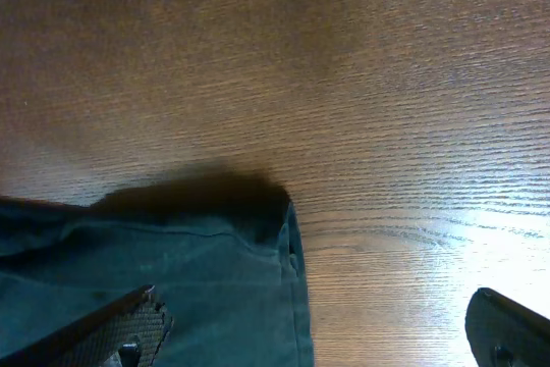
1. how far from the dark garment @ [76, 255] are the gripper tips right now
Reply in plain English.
Straight-line range from the fingertips to the dark garment @ [76, 255]: 20.9 cm.
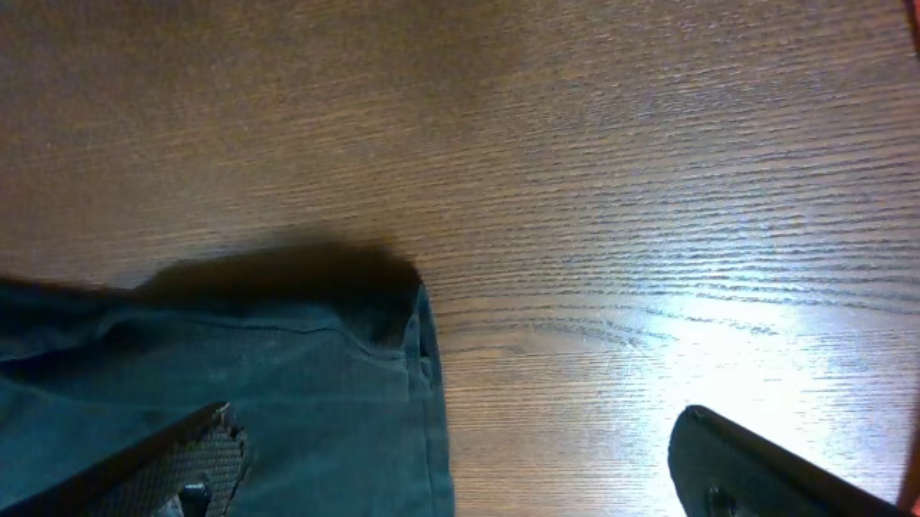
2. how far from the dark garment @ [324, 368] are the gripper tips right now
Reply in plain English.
Straight-line range from the fingertips to the dark garment @ [324, 368]: 12.9 cm.
